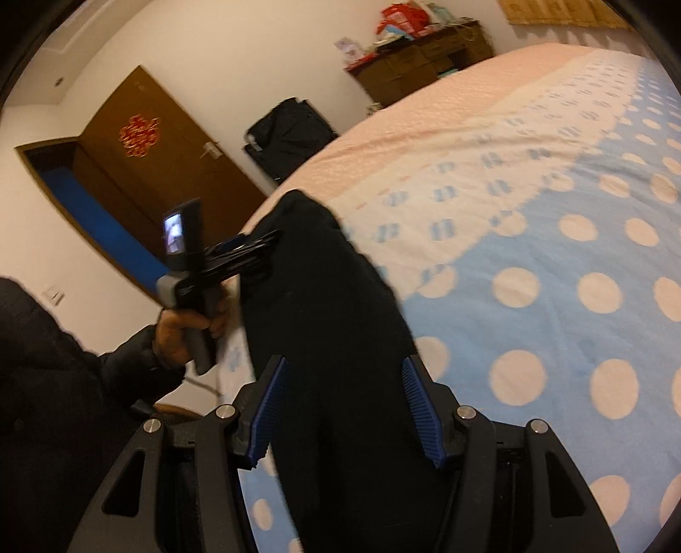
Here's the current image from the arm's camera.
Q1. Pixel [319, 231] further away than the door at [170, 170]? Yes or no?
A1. No.

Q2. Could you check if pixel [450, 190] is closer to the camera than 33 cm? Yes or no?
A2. Yes.

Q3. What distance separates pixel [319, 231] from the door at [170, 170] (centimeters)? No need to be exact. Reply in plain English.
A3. Straight line: 187 cm.

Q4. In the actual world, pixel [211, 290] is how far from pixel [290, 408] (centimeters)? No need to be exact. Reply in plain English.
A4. ~20 cm

